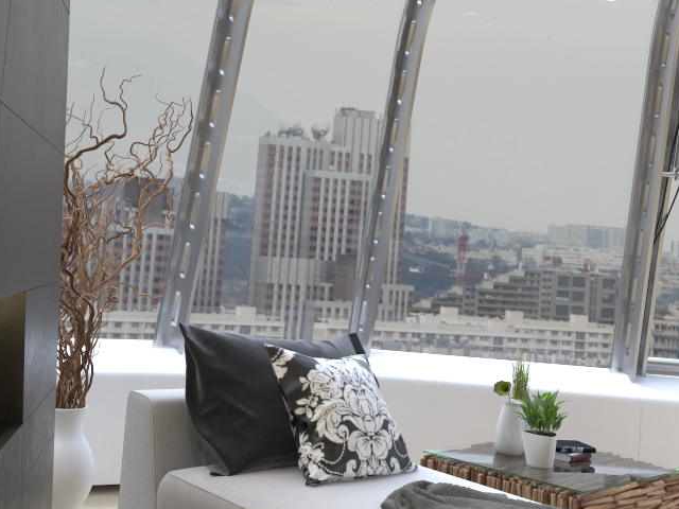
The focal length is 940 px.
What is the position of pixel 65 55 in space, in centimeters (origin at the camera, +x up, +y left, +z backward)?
(64, 88, -296)

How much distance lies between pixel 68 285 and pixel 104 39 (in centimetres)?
155

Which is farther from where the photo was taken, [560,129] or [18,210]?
[560,129]

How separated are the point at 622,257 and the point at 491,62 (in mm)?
1481

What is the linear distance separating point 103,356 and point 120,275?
50 cm

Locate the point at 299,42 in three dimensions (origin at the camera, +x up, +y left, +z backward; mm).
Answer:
(1225, 230, -5381)

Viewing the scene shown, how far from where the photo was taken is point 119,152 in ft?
16.8

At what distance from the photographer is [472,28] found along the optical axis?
562 centimetres

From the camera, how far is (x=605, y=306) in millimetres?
6053

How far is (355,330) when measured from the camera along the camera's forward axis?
6.19m

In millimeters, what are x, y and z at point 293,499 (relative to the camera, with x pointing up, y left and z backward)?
(-871, 165, -3403)

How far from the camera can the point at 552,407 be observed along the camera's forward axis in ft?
14.7

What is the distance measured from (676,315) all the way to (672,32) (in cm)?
180

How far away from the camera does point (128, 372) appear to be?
500 centimetres

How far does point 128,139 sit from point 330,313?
70.0 inches

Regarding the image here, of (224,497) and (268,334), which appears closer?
(224,497)

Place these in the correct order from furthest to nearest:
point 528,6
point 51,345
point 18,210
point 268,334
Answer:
point 268,334, point 528,6, point 51,345, point 18,210

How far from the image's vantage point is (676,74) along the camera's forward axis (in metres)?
5.51

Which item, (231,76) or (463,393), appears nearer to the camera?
(231,76)

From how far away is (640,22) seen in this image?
553 cm

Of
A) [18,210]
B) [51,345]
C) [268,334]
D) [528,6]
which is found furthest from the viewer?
[268,334]

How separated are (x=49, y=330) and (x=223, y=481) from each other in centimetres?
92

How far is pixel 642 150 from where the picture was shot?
18.8ft
